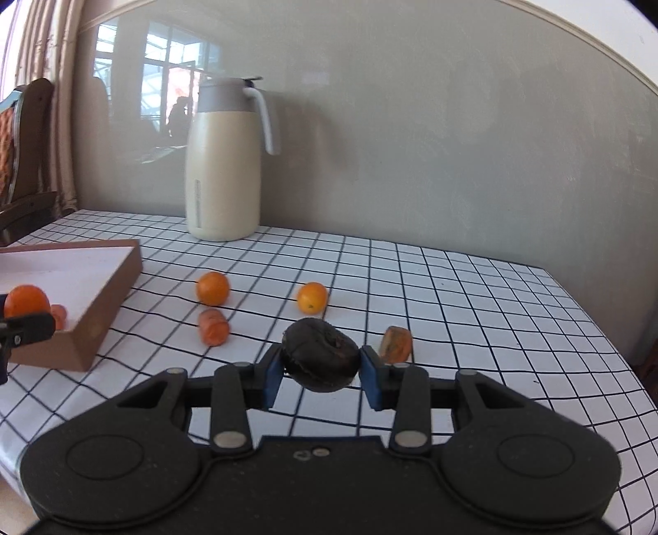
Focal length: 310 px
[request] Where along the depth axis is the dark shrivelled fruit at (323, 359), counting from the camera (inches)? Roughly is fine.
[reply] about 5 inches
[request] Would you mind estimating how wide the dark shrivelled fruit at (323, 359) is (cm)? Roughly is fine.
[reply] about 4 centimeters
